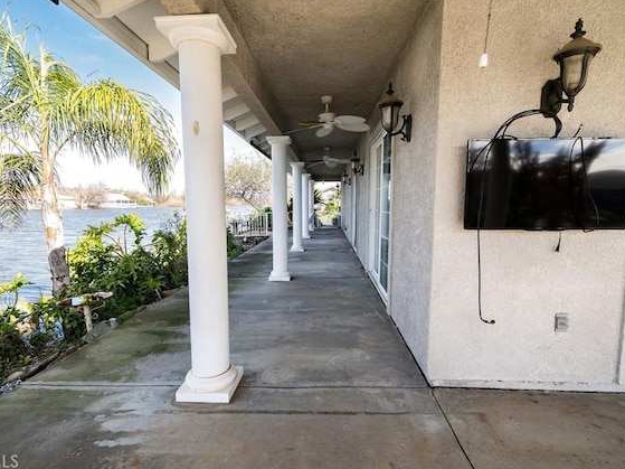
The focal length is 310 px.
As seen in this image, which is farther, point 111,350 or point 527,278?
point 111,350

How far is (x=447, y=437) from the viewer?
75.7 inches

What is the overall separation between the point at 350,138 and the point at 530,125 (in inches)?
229

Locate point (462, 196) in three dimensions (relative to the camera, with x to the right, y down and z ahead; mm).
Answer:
(1118, -286, 2303)

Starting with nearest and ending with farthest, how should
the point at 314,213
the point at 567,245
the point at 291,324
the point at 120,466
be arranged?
the point at 120,466, the point at 567,245, the point at 291,324, the point at 314,213

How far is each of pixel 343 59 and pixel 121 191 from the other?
253 inches

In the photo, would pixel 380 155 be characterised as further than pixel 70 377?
Yes

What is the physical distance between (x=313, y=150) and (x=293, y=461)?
8.57 metres

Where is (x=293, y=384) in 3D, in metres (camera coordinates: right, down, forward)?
(-0.16, 1.21, 2.47)

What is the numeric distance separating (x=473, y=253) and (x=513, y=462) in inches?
50.7

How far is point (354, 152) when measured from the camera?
836cm

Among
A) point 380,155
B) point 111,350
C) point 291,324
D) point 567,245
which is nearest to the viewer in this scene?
point 567,245

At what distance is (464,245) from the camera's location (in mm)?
2339

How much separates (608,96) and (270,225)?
1335 centimetres

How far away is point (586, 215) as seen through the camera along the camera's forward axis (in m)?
2.22

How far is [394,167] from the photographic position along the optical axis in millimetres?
3751

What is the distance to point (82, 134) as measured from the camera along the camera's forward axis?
11.5 ft

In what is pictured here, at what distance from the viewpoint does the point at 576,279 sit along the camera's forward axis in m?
2.35

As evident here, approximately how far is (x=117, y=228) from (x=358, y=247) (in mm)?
5155

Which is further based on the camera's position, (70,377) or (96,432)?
(70,377)

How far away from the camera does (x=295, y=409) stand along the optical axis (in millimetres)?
2170

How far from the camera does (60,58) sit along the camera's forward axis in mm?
3688

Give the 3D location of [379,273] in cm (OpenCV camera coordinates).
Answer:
(110, 64, 507)
